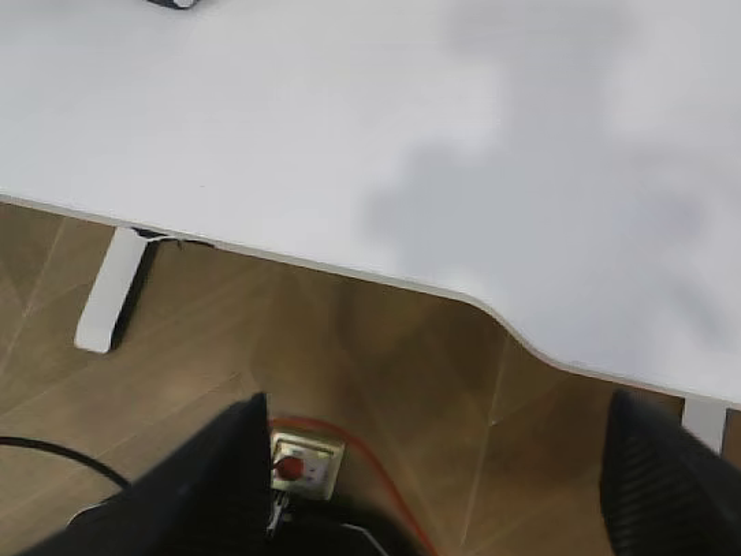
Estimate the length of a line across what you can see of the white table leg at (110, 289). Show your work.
Actual span: about 7.0 cm
Opposite edges: (95, 284), (128, 296)
Apparent span = sqrt((128 - 95)^2 + (296 - 284)^2) = 35 px
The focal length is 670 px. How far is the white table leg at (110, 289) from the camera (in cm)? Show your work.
Distance from the camera = focal length * actual span / apparent span = 670 * 7.0 / 35 = 134.0 cm
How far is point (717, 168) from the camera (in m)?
0.353
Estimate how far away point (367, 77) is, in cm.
38.3
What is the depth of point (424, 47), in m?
0.385
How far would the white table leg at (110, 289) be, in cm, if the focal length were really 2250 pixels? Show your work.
Distance from the camera = focal length * actual span / apparent span = 2250 * 7.0 / 35 = 450.0 cm
